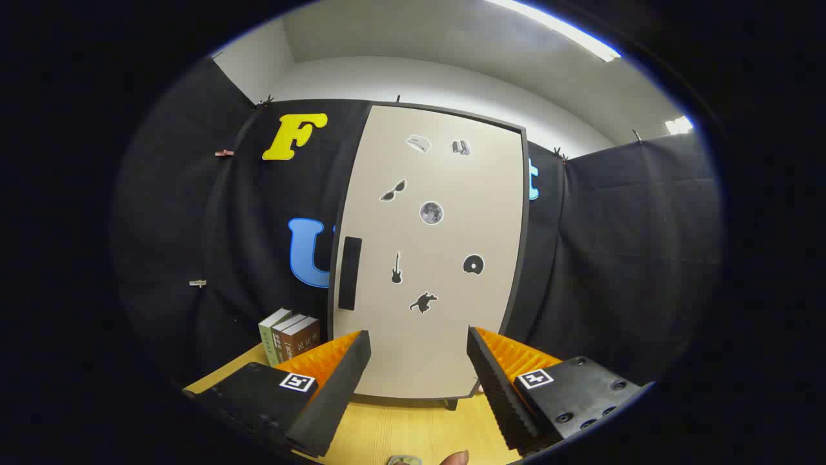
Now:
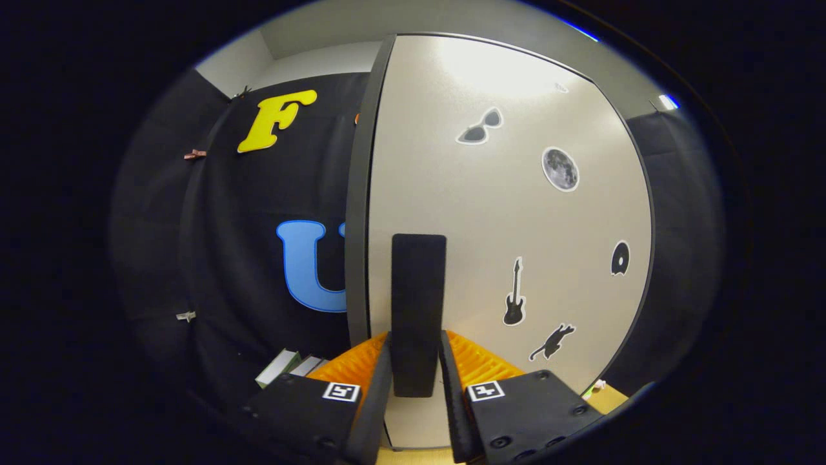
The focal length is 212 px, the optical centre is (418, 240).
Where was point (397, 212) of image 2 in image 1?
[355, 227]
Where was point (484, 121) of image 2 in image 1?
[395, 188]
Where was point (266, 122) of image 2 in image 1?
[286, 137]
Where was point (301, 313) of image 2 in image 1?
[297, 285]
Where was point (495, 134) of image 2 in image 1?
[399, 196]
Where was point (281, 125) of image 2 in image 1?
[298, 143]
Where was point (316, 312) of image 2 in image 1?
[308, 286]
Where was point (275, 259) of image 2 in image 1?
[284, 245]
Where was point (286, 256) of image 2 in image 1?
[292, 243]
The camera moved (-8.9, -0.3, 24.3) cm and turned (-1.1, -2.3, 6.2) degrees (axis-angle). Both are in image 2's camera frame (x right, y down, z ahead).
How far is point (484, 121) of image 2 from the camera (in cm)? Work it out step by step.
In image 1: (395, 188)
Lens distortion: too large to triangulate
Depth by eye ~ 13.1 cm
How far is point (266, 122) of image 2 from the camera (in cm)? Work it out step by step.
In image 1: (286, 137)
Lens distortion: too large to triangulate
Depth by eye ~ 47.7 cm
